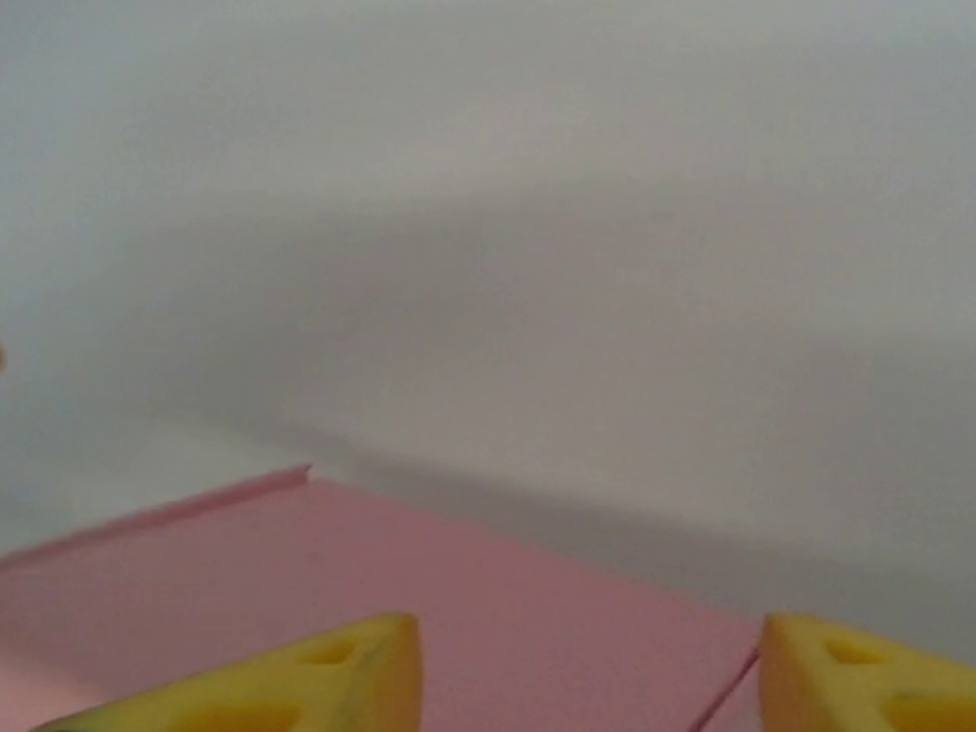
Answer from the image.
Could you work out how far sideways the hand must move to line up with the pink sheet at (574, 674)? Answer: Left by 0.004 m.
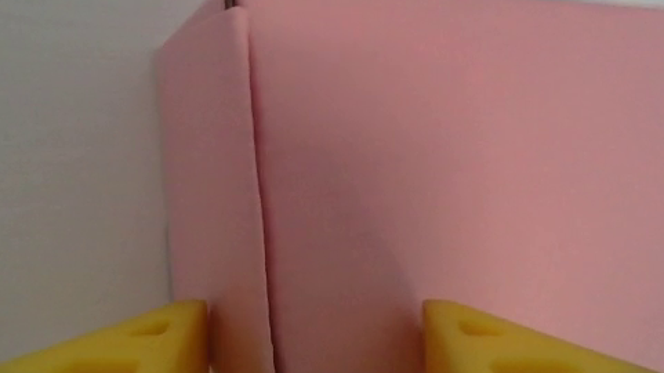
Could you work out how far sideways the hand must move to line up with the paper box at (380, 149)? Answer: Right by 0.009 m.
